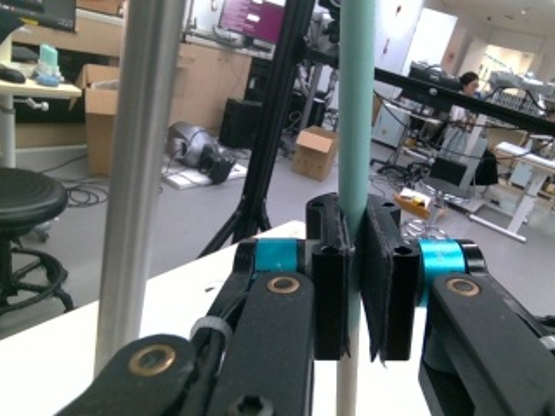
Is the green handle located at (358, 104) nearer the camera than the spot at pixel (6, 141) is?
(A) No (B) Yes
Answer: (B)
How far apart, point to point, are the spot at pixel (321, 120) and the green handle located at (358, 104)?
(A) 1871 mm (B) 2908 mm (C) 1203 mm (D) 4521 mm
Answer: (D)
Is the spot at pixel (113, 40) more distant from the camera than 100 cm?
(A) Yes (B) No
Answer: (A)
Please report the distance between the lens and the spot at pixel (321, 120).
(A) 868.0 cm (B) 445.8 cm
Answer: (B)
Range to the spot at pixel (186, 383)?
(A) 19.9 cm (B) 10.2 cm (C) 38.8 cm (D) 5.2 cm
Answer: (D)
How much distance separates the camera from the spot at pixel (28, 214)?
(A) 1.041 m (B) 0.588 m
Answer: (A)
